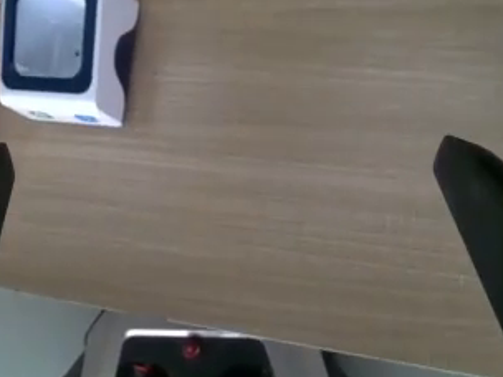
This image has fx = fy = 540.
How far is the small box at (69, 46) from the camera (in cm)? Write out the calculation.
Physical size ≈ 10.4 cm
Edges: (2, 43), (133, 50)
Size in pixels = √((133 - 2)² + (50 - 43)²) = 131 px
Distance = focal length × physical size / size in pixels = 540 × 10.4 / 131 = 42.9 cm
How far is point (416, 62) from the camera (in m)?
0.381
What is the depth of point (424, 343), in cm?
35.7
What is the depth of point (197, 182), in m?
0.426
